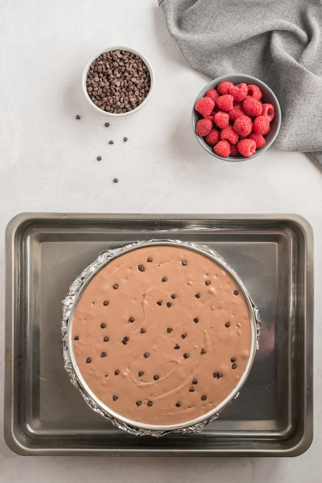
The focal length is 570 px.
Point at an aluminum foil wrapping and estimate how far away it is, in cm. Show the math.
Pixel: (68, 311)
Opposite edges: (129, 433), (139, 241)
Apparent span = √((139 - 129)² + (433 - 241)²) = 192 px
Physical span ≈ 23.0 cm
Depth = focal length · physical span / apparent span = 570 · 23.0 / 192 = 68.3 cm
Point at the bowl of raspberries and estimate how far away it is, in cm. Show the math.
Pixel: (236, 117)
Opposite edges: (194, 131), (279, 105)
Apparent span = √((279 - 194)² + (131 - 105)²) = 89 px
Physical span ≈ 11.3 cm
Depth = focal length · physical span / apparent span = 570 · 11.3 / 89 = 72.4 cm
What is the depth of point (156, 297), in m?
0.673
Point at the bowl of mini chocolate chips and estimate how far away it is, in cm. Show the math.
Pixel: (118, 81)
Opposite edges: (83, 89), (153, 73)
Apparent span = √((153 - 83)² + (89 - 73)²) = 72 px
Physical span ≈ 9.4 cm
Depth = focal length · physical span / apparent span = 570 · 9.4 / 72 = 74.4 cm
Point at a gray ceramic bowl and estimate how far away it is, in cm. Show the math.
Pixel: (264, 100)
Opposite edges: (197, 139), (273, 92)
Apparent span = √((273 - 197)² + (139 - 92)²) = 89 px
Physical span ≈ 11.4 cm
Depth = focal length · physical span / apparent span = 570 · 11.4 / 89 = 73.0 cm
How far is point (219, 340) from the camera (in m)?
0.675
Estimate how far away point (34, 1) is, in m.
0.770
